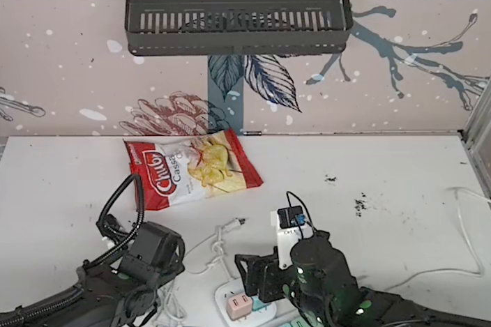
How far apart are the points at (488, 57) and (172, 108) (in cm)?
71.1
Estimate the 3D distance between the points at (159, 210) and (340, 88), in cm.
50.7
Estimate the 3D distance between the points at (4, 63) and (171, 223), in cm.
51.4
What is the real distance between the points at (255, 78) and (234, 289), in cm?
49.2
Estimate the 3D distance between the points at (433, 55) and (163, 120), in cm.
63.0
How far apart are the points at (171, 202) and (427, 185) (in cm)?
57.2
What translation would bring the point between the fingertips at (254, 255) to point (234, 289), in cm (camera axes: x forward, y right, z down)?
7.7, -2.9, 7.5
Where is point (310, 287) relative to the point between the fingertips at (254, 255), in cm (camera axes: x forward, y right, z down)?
-19.5, 5.5, 1.4
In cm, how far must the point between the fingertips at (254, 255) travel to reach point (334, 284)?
23.3
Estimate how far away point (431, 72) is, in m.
1.14
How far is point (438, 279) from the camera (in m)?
0.97
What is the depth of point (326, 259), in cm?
65.3
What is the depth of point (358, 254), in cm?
101.6
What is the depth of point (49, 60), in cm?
111.0
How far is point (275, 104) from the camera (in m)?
1.22
